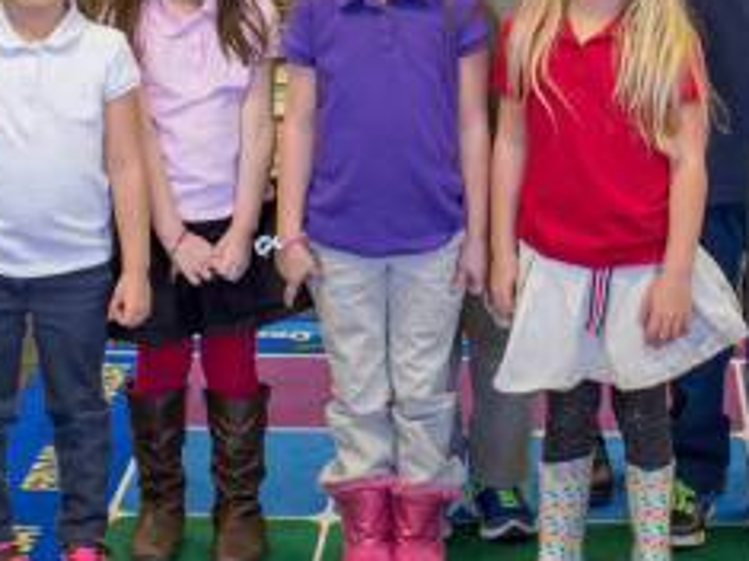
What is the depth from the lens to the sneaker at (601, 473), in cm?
280.3
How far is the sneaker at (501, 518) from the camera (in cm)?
268.4
